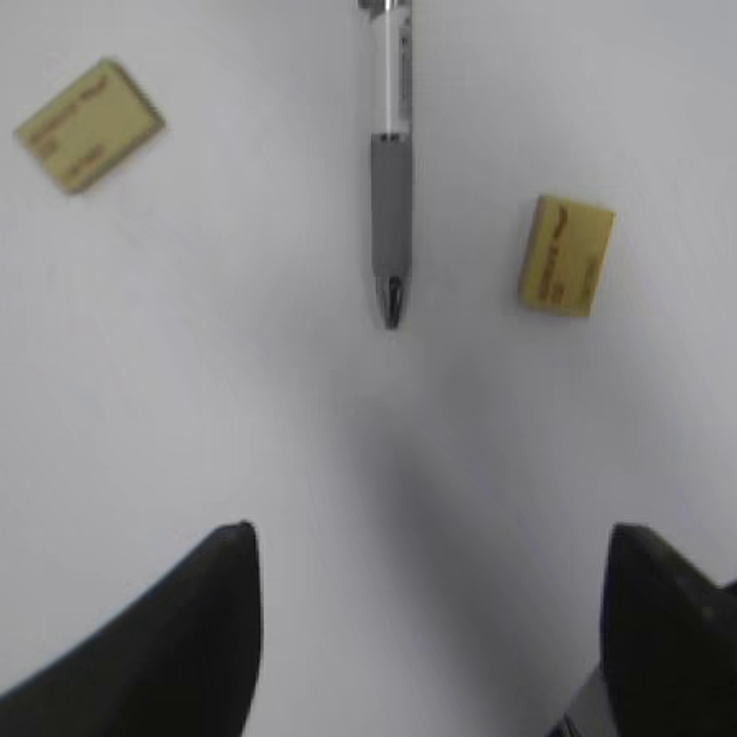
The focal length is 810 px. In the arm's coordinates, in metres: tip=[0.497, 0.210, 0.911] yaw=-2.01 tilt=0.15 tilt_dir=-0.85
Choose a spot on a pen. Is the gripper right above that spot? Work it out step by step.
Pen: pixel (391, 183)
Spot straight below the gripper: (398, 375)
Error right in the picture ≈ -0.003 m
Error up in the picture ≈ 0.058 m
Picture right, in the arm's axes = (cos(yaw), sin(yaw)) = (cos(-2.01), sin(-2.01)) = (-0.425, -0.905)
Picture up, in the arm's axes = (-sin(yaw), cos(yaw)) = (0.905, -0.425)
Move = error right · picture right + error up · picture up = -0.003 · (-0.425, -0.905) + 0.058 · (0.905, -0.425) = (0.054, -0.022) m
New position = tip + move = (0.497, 0.210) + (0.054, -0.022) = (0.551, 0.188) m
Length of the move = √(0.054² + (-0.022)²) = 0.058 m
Lined up (within 0.02 m)? 0.058 ≥ 0.02, so no
